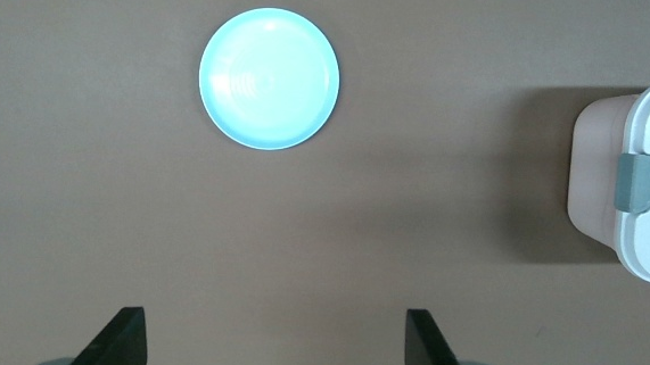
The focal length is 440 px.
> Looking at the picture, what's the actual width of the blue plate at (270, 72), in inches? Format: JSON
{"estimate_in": 7.3}
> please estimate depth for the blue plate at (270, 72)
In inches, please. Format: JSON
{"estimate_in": 23.4}
